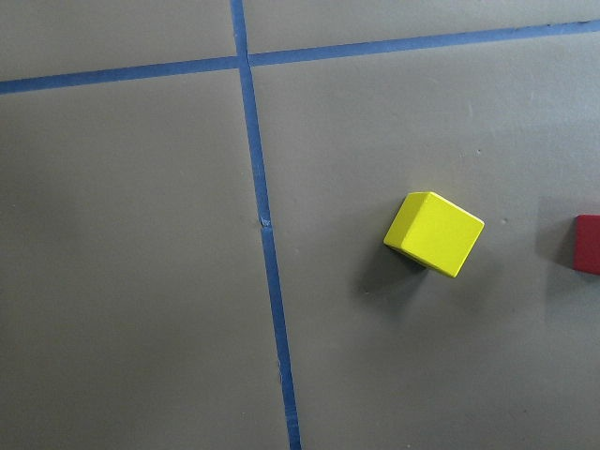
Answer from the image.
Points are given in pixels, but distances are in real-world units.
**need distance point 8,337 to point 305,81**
About 12.5 inches.

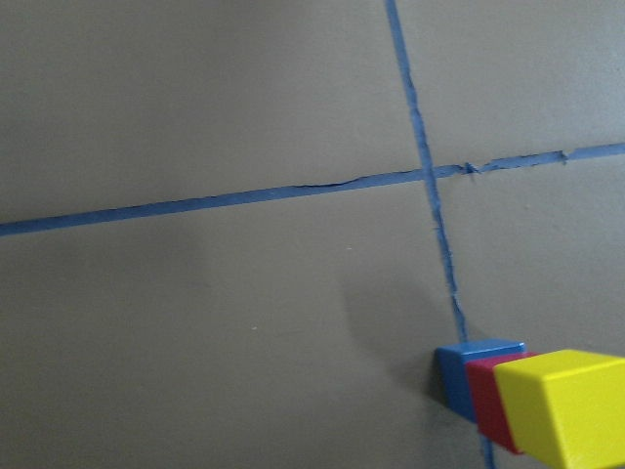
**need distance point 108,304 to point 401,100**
About 11.6 inches.

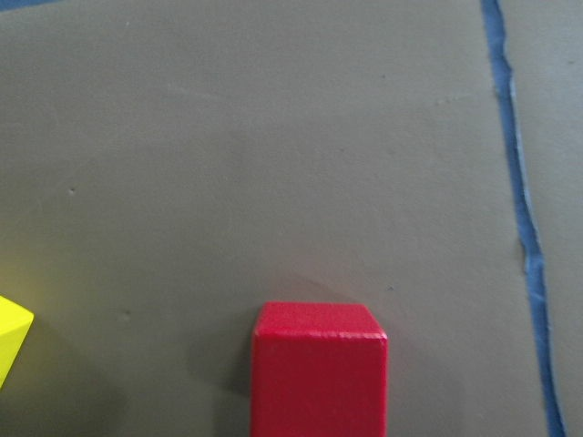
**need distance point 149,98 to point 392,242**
About 5.3 inches.

